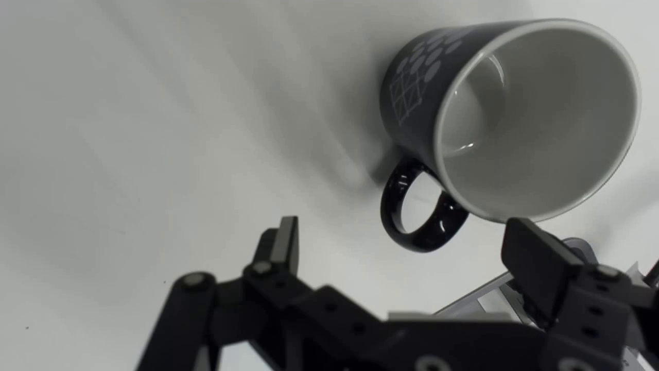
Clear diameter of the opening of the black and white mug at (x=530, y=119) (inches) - 3.4 in
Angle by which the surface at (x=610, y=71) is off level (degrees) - 72 deg
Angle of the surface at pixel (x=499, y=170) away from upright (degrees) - 5 deg
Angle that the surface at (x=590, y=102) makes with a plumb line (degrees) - 15 deg
